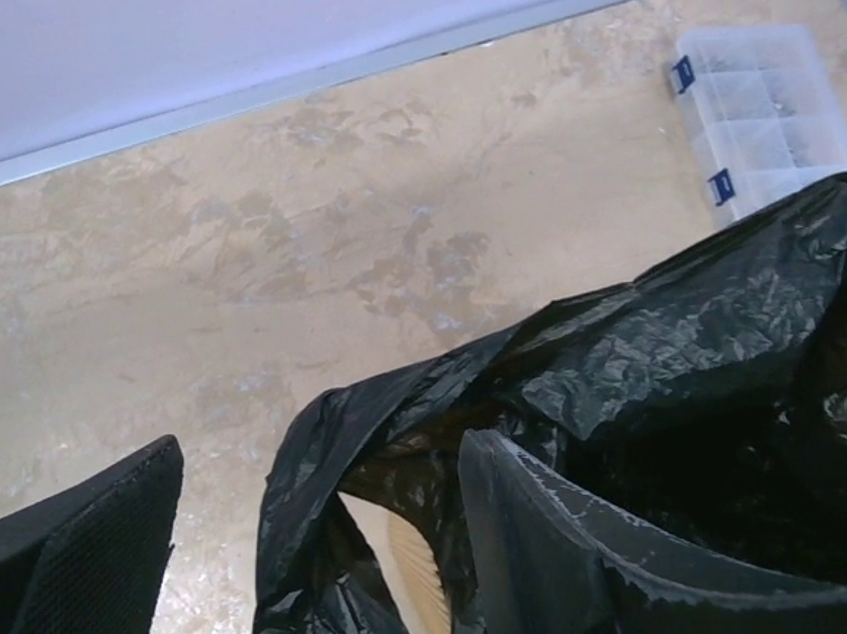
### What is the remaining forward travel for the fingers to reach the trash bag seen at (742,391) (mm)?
Approximately 35 millimeters.

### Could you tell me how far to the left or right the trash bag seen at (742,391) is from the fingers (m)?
Right by 0.124 meters.

